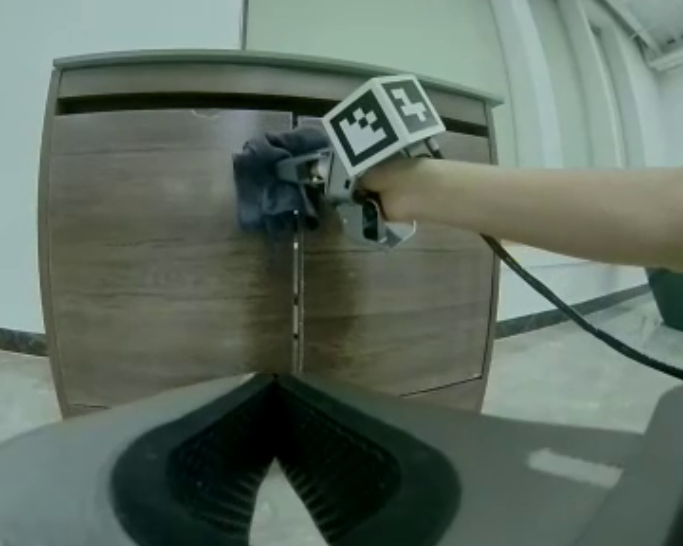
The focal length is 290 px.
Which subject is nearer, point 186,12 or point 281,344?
point 281,344

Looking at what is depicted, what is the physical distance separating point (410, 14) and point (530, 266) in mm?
1374

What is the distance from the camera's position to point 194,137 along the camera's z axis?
1.056 feet

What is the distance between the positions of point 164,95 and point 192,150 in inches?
3.79

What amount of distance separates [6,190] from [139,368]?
0.96 m

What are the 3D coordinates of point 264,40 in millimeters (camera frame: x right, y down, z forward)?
(-268, -959, 922)

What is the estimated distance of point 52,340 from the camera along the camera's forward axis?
27.6cm

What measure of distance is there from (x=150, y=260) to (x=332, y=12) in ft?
4.52

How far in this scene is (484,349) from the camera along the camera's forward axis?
0.55 metres

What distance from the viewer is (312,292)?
41.3 cm

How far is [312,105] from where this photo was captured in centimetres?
38.0

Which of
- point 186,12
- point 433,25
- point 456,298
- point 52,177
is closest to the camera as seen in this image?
point 52,177

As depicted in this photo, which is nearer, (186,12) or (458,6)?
(186,12)

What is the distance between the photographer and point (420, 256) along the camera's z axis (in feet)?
1.54

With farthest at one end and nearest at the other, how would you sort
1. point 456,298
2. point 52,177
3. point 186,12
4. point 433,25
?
point 433,25
point 186,12
point 456,298
point 52,177

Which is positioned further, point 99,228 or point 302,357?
point 302,357

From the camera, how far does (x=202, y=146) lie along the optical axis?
0.33 m

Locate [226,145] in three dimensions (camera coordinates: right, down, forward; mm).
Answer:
(-151, -175, 340)

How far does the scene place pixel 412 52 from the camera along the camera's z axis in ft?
3.86

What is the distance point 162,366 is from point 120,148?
318mm

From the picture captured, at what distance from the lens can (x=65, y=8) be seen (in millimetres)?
465

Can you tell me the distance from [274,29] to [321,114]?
38.54 inches

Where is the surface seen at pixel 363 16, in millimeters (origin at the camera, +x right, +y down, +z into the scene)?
(174, -1190, 1062)
